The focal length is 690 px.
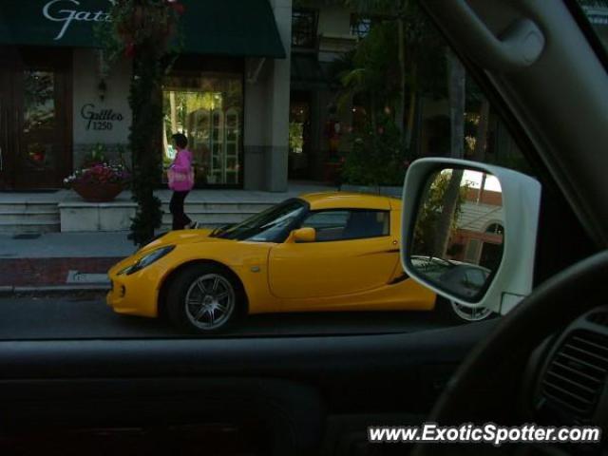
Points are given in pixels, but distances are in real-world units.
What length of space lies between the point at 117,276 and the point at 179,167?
14.0 ft

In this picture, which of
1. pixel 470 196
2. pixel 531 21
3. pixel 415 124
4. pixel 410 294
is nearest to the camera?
pixel 531 21

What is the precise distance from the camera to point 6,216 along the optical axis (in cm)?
1173

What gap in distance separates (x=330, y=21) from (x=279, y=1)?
4131 millimetres

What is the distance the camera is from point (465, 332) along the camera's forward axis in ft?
8.25

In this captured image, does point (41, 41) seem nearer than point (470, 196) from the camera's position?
No

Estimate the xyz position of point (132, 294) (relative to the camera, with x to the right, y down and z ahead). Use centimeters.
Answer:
(-138, 53, 554)

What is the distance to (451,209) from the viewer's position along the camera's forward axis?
5.79ft

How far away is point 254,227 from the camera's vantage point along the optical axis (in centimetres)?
605

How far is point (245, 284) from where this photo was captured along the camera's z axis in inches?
213

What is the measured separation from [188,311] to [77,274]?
3525mm

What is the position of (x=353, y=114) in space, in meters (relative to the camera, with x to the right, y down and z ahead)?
(1.35, -3.08, 18.75)

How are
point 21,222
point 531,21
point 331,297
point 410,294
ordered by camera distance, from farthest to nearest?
point 21,222 → point 331,297 → point 410,294 → point 531,21

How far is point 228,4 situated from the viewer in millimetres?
13977

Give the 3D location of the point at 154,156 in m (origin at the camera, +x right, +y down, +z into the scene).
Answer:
(-1.93, -0.92, 8.90)

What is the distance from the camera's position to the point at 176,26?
27.2 ft

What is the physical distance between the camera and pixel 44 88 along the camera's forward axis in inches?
572

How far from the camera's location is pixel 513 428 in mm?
1466

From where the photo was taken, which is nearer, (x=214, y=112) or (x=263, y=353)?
(x=263, y=353)

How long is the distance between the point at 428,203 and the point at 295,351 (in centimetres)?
88

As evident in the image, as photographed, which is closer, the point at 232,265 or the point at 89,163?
the point at 232,265

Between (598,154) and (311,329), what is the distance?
3212mm

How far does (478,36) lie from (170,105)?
571 inches
